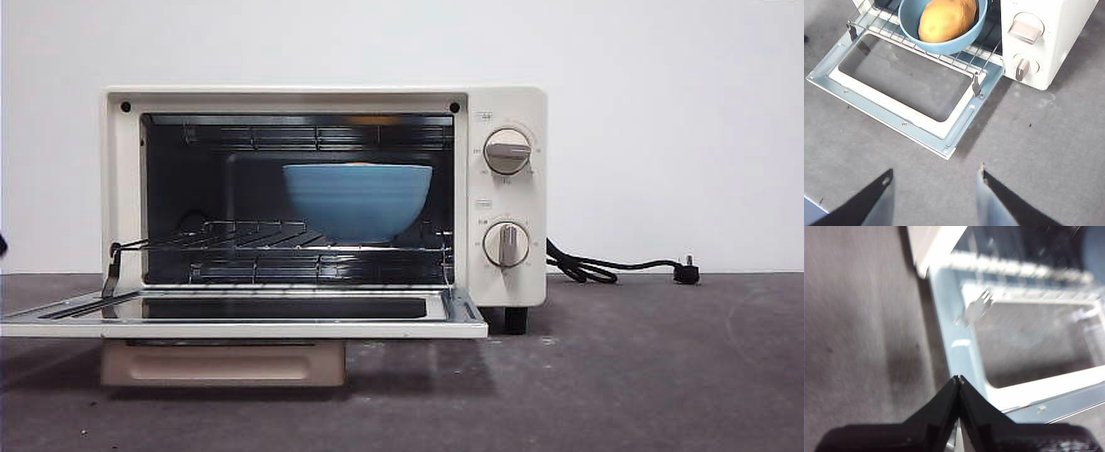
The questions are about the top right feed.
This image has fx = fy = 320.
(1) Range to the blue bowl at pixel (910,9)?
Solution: About 44.6 centimetres from the camera.
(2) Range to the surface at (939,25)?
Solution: About 40.6 centimetres from the camera.
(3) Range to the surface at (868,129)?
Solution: About 51.6 centimetres from the camera.
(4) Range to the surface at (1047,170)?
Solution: About 44.3 centimetres from the camera.
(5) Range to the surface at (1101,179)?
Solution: About 42.7 centimetres from the camera.
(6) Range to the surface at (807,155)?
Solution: About 51.0 centimetres from the camera.
